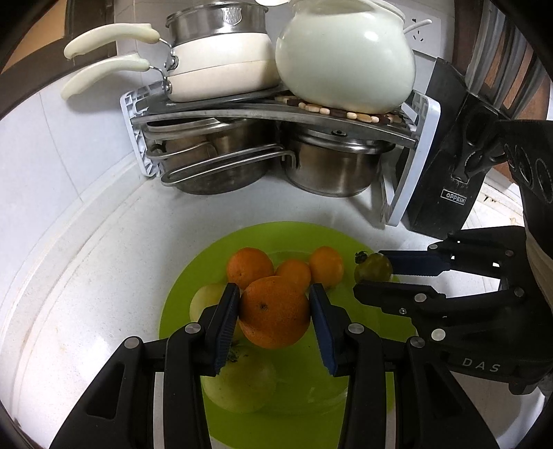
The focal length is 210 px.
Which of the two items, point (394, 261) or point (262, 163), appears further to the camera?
point (262, 163)

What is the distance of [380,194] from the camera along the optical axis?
0.298 meters

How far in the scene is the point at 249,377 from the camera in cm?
10.4

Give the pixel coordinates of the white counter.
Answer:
[86,276]

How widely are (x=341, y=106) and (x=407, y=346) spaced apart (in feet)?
0.643

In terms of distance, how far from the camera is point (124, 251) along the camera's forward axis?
226 mm

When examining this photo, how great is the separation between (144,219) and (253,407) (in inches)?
10.75

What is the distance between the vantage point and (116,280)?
197 mm

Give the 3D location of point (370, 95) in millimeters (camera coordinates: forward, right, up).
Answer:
(147, 87, 125)

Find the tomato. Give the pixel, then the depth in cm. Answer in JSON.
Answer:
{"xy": [373, 271], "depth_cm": 12.7}

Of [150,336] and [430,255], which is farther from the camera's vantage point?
[150,336]

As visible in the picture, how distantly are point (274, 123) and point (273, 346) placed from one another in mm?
275

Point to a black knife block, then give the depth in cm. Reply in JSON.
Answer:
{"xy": [446, 166], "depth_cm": 17.5}

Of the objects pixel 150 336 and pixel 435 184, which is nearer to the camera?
pixel 150 336

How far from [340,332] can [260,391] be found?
0.233ft

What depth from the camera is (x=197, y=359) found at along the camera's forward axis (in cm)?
6.4

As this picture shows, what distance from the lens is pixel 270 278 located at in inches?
4.58

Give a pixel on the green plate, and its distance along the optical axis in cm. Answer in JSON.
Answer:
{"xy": [194, 269], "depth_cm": 18.9}

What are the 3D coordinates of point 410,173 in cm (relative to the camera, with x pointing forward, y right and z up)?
(17.2, 13.4, 6.0)

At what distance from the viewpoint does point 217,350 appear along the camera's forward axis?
7.0 cm

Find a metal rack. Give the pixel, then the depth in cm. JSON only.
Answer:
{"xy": [277, 111], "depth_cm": 18.4}

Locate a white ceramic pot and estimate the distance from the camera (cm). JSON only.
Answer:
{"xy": [346, 59], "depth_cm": 12.3}

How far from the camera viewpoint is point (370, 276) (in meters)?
0.128
